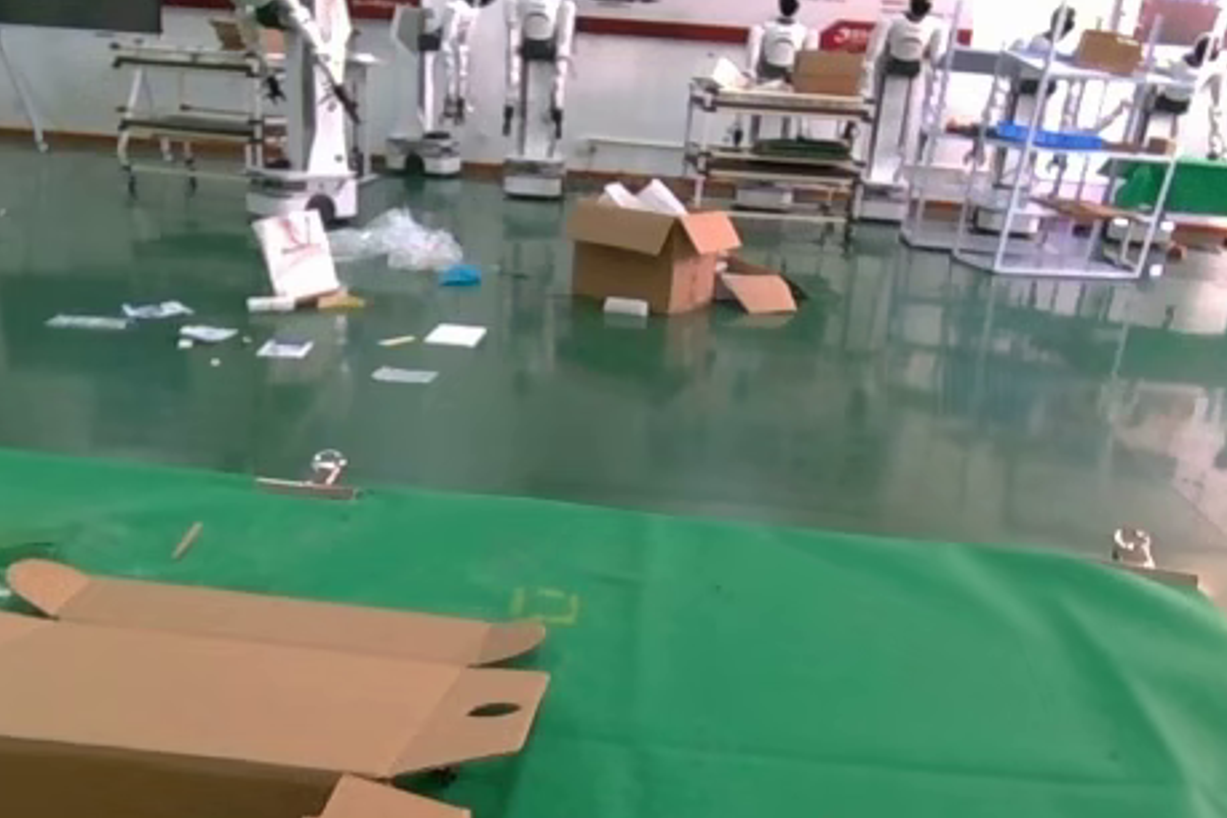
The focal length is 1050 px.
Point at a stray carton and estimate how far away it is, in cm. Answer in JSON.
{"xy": [650, 257], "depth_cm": 405.3}
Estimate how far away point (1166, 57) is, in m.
5.15
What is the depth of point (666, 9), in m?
5.67
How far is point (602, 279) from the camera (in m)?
4.19
